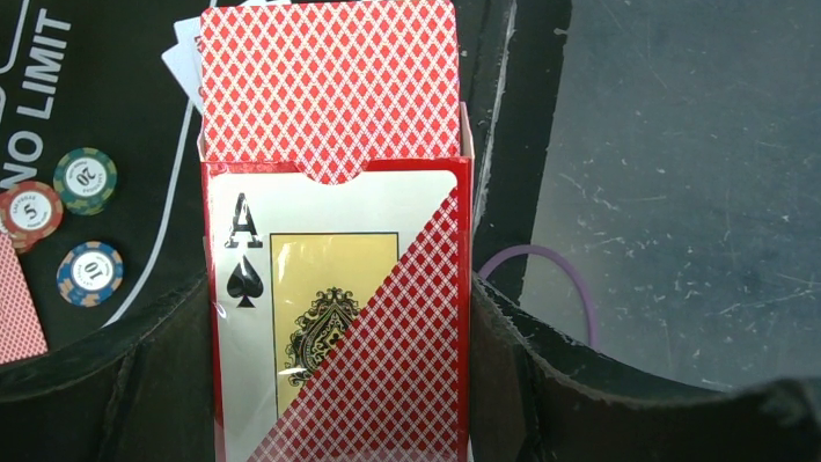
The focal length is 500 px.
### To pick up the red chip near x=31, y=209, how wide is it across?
Approximately 40 mm

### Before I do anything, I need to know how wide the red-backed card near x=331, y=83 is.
Approximately 43 mm

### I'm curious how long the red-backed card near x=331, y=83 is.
Approximately 61 mm

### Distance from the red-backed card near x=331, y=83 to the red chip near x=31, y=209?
Approximately 311 mm

